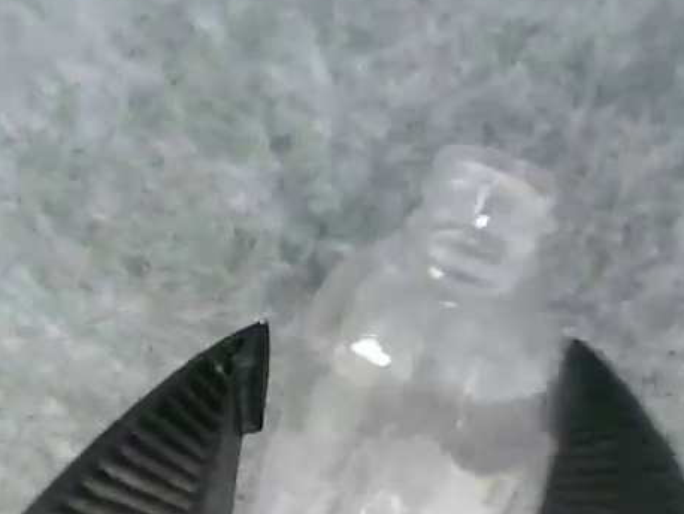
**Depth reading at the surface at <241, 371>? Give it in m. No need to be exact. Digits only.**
0.11

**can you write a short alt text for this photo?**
a clear, uncapped bottle lies between two black gripper fingers on a mottled grey surface.

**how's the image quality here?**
it's fairly soft and blurry, with a few bright glints on the clear plastic.

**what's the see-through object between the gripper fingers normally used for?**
holding drinks or other liquids

